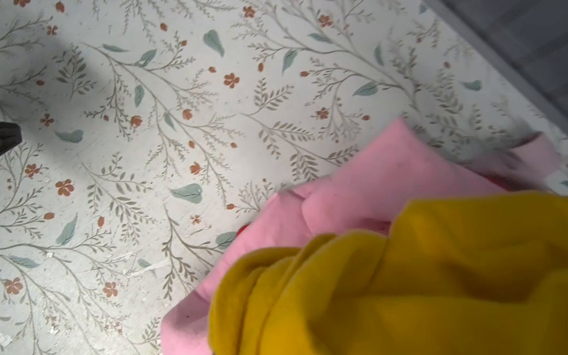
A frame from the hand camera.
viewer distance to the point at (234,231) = 268 mm
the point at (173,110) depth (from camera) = 273 mm
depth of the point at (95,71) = 260 mm
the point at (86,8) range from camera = 269 mm
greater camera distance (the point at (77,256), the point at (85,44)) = the point at (85,44)
